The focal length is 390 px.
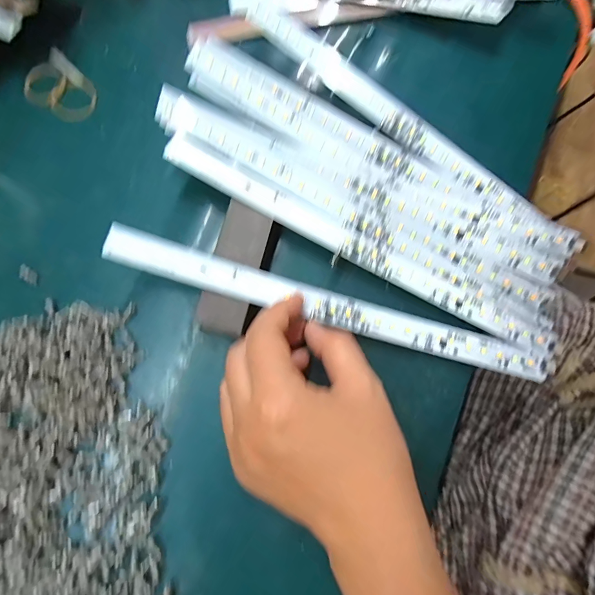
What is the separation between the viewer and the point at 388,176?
0.881ft

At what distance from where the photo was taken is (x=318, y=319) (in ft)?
0.810

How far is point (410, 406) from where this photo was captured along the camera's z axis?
0.250 metres

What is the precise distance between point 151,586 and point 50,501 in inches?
2.98

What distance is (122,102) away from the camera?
0.299 metres

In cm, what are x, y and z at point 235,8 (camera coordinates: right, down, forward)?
(-5.1, -24.0, 32.4)

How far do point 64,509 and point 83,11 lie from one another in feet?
1.218

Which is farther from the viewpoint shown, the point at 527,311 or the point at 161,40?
the point at 161,40

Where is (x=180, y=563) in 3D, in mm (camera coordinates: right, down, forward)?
(-68, 153, 225)

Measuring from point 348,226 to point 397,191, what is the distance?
0.041 m

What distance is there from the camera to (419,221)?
0.261m

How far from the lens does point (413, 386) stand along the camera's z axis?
25.4 centimetres

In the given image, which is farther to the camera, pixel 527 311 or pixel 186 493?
pixel 527 311

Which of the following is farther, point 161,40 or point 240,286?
point 161,40

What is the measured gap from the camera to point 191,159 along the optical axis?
0.257 m

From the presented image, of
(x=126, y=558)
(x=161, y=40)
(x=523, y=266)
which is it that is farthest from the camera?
(x=161, y=40)

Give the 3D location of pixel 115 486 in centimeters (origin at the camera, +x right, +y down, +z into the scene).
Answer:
(-10.7, 11.1, 22.9)

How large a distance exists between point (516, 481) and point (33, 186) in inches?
16.54

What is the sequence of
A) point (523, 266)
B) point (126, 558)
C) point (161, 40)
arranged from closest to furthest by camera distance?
point (126, 558), point (523, 266), point (161, 40)

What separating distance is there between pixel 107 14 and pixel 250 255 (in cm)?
24.9

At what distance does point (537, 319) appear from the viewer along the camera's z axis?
25.9 centimetres

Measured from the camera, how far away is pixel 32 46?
1.006 feet

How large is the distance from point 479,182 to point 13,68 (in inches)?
14.34
